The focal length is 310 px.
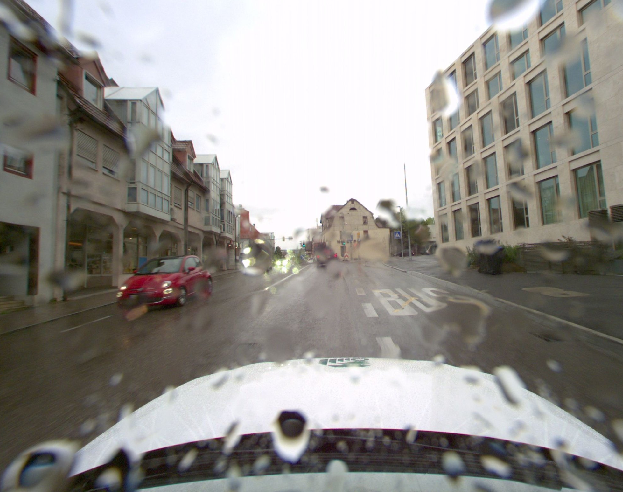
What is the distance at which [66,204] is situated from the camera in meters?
12.0

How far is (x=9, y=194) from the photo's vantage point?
9.93m

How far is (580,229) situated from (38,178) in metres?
26.4

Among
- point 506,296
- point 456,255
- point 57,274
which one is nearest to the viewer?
point 506,296

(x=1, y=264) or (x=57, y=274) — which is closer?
(x=1, y=264)

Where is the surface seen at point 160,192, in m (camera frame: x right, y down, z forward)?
(-8.02, -2.86, 17.40)

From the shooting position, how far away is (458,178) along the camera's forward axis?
3055 centimetres

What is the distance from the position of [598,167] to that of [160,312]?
23292 millimetres

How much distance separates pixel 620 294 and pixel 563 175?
662 inches

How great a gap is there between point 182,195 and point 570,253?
21.9m

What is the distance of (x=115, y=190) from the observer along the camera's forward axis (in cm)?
1462

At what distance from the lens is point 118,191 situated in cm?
1489

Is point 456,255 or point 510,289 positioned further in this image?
point 456,255

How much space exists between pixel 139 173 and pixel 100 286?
6.24 metres

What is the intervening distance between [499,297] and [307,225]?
2916 cm

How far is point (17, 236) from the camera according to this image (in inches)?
425

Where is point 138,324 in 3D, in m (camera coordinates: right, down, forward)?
(-4.71, 2.12, 9.04)

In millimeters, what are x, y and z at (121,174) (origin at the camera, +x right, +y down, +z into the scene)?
(-8686, -3277, 15102)

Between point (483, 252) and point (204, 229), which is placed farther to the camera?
point (204, 229)

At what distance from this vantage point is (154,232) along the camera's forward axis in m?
18.0

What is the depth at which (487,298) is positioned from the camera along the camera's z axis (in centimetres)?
745

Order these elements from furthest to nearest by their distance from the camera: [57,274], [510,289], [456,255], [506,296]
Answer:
[456,255] > [57,274] > [510,289] > [506,296]

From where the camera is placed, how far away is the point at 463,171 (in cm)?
2936
